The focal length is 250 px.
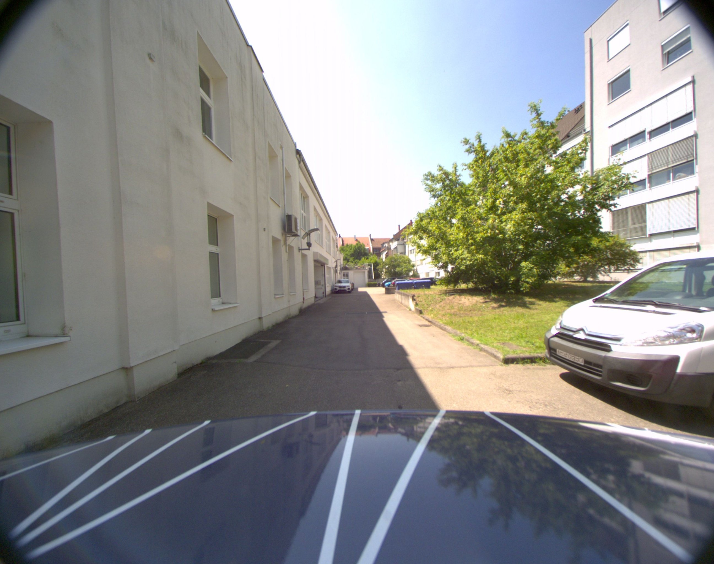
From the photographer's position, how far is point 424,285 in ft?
59.5

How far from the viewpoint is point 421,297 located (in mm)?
12680

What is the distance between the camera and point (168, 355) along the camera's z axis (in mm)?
3981

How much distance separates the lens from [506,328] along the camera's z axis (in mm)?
7249

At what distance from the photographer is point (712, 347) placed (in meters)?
2.35

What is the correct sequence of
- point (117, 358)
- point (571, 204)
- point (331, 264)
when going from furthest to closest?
point (331, 264) → point (571, 204) → point (117, 358)

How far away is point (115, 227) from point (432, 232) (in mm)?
11315

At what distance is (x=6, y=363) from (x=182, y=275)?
2.27 meters

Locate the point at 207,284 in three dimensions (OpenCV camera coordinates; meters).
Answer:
(-3.13, 0.00, 5.21)

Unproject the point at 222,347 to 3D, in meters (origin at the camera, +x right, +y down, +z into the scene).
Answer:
(-3.11, 1.44, 5.77)

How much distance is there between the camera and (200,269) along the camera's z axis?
501cm

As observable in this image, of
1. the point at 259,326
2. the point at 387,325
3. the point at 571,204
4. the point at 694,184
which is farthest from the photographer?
the point at 694,184

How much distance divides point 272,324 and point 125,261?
5.92 meters

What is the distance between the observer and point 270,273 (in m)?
9.00

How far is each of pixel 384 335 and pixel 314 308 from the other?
29.4 ft

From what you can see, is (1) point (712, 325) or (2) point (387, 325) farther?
(2) point (387, 325)

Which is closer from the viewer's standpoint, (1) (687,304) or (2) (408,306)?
(1) (687,304)

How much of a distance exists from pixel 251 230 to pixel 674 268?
8873 millimetres

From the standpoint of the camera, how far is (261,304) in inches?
307

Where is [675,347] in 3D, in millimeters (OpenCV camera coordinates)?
(3177, 628, 2512)

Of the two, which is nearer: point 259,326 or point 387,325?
point 259,326

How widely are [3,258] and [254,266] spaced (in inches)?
200

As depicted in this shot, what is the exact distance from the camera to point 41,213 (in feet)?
8.31
